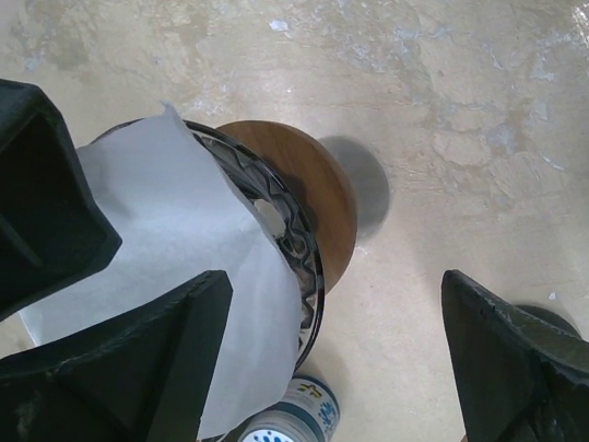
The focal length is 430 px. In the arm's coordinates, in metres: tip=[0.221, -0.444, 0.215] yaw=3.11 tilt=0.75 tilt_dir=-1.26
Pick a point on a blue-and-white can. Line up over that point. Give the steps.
Blue-and-white can: pixel (279, 441)
Spot straight below the gripper: (331, 280)
Gap right in the image ≈ -0.089 m
Gap up in the image ≈ -0.171 m
Image right, in the arm's axes = (cos(yaw), sin(yaw)) = (cos(3.11), sin(3.11)) = (-1.000, 0.032)
Image up, in the arm's axes = (-sin(yaw), cos(yaw)) = (-0.032, -1.000)
Move = gap right · image right + gap up · image up = -0.089 · (-1.000, 0.032) + (-0.171) · (-0.032, -1.000) = (0.094, 0.168) m
Target = tip + move = (0.221, -0.444) + (0.094, 0.168) = (0.315, -0.276) m
Length of the move = √(0.094² + 0.168²) = 0.193 m
Lined up before the move (within 0.02 m)? 0.193 ≥ 0.02, so no
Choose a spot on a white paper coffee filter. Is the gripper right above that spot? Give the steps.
White paper coffee filter: pixel (164, 228)
Spot straight below the gripper: (331, 280)
Gap right in the image ≈ -0.041 m
Gap up in the image ≈ 0.022 m
Image right, in the arm's axes = (cos(yaw), sin(yaw)) = (cos(3.11), sin(3.11)) = (-1.000, 0.032)
Image up, in the arm's axes = (-sin(yaw), cos(yaw)) = (-0.032, -1.000)
Move = gap right · image right + gap up · image up = -0.041 · (-1.000, 0.032) + 0.022 · (-0.032, -1.000) = (0.040, -0.023) m
Target = tip + move = (0.221, -0.444) + (0.040, -0.023) = (0.261, -0.467) m
Length of the move = √(0.040² + (-0.023)²) = 0.046 m
Lined up (within 0.02 m)? 0.046 ≥ 0.02, so no
